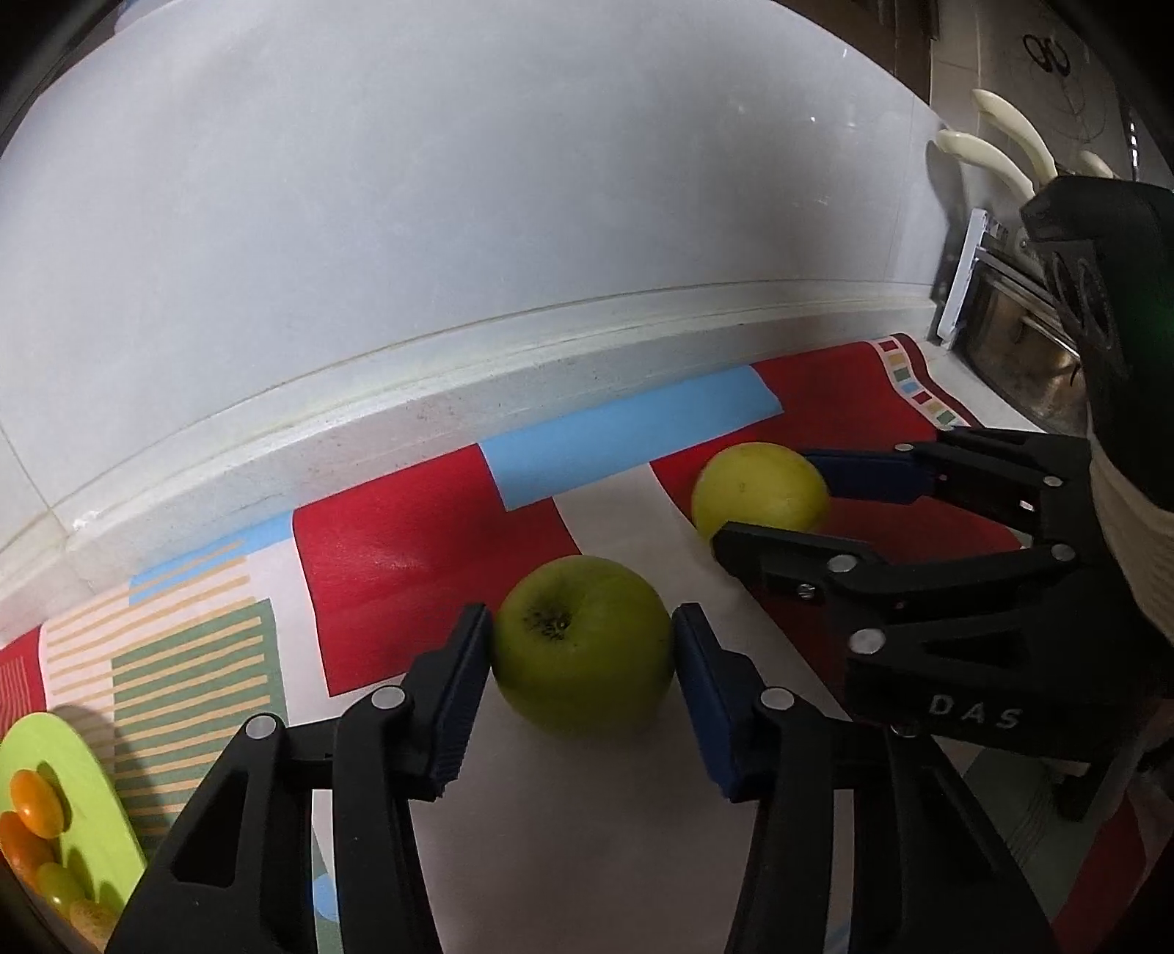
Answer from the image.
Is the green apple seen at [580, 634] too wide for a 3 in grip?
[a] Yes
[b] No

b

The green apple seen at [580, 634]: which way does the yellow-green fruit seen at [768, 485] have to move to get there, right or left?
[a] left
[b] right

a

On the screen, to get to the green apple seen at [580, 634], which vertical direction does the yellow-green fruit seen at [768, 485] need to take?
[a] up
[b] down

b

